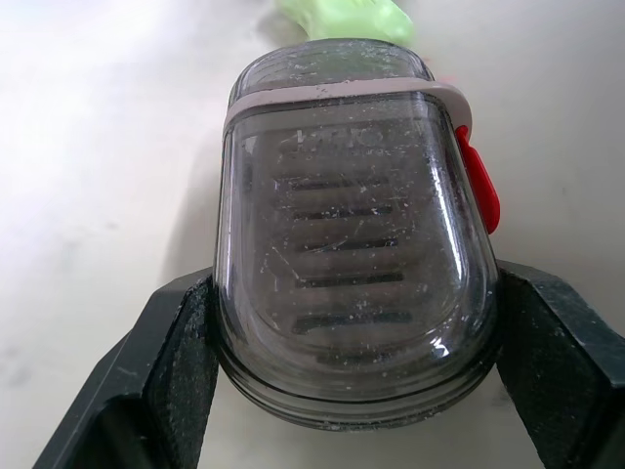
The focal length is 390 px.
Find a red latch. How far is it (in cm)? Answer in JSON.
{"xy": [482, 186], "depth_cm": 10.4}
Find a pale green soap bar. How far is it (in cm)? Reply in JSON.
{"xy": [348, 19], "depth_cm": 17.3}
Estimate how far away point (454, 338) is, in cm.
7.3
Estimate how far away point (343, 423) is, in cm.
7.5
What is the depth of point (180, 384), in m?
0.068
